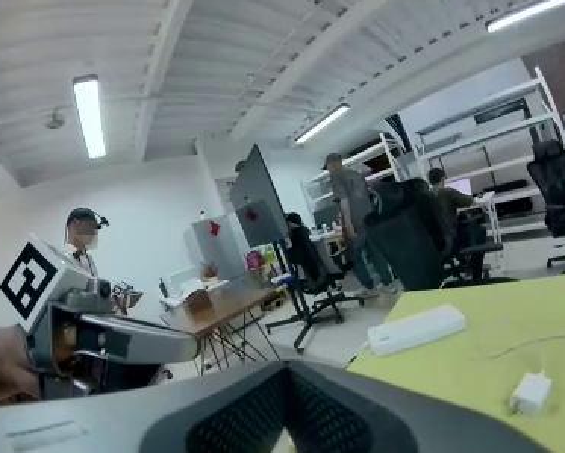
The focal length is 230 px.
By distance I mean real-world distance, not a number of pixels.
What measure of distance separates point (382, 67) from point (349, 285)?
10.714 feet

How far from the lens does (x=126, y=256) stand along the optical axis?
259.2 centimetres

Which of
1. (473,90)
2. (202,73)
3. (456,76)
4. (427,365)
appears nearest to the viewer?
(427,365)

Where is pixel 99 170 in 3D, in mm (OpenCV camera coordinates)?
(-2456, -800, 2605)

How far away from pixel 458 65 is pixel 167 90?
384.1cm

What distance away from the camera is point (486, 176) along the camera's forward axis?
3.26m

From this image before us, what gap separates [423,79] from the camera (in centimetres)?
290.2

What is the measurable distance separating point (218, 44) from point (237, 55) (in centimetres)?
26.1

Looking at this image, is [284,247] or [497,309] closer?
[497,309]

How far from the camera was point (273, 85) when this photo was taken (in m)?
2.71

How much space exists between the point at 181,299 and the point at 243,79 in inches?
99.92

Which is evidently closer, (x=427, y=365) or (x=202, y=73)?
(x=427, y=365)

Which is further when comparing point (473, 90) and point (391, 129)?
point (391, 129)

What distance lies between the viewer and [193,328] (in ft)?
3.56

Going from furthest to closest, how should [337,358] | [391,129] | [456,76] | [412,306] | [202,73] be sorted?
[391,129] > [456,76] > [202,73] > [337,358] > [412,306]

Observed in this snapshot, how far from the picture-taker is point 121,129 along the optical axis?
7.990 ft

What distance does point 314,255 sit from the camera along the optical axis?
213.8 centimetres

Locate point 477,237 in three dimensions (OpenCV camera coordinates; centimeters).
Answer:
(178.2, 6.0, 169.4)

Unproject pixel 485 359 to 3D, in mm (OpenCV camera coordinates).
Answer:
(361, 229, 279)

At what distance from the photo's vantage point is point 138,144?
267.3cm

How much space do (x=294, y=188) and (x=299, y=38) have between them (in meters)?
2.73

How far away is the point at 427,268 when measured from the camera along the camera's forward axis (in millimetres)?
1070

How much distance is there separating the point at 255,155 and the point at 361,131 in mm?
3551
